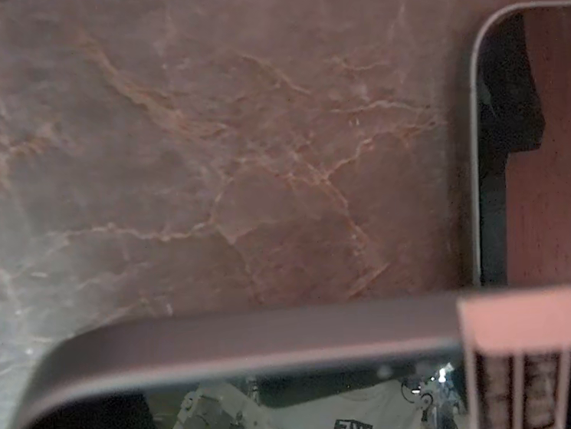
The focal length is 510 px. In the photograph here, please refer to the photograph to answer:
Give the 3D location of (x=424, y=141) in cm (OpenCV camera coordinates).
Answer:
(3.2, -1.5, 11.2)

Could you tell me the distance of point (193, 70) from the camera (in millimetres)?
106

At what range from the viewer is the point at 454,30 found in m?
0.11

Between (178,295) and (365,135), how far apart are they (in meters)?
0.05

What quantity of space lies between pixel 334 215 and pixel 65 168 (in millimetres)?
54

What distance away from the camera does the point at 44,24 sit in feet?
0.34

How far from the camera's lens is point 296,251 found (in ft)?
0.38

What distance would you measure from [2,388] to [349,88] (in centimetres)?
9.0

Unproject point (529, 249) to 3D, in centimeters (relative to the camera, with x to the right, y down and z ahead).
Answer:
(5.5, 0.7, 11.0)

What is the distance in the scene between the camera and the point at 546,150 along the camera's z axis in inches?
4.16

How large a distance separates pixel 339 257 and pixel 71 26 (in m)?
0.07

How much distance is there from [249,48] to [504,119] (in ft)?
0.18

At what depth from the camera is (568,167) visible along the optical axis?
0.11 metres

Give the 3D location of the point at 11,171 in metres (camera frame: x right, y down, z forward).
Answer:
(-0.050, -0.008, 0.107)

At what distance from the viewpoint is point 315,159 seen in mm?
111

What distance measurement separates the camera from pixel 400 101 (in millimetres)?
110

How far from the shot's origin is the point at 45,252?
0.11m
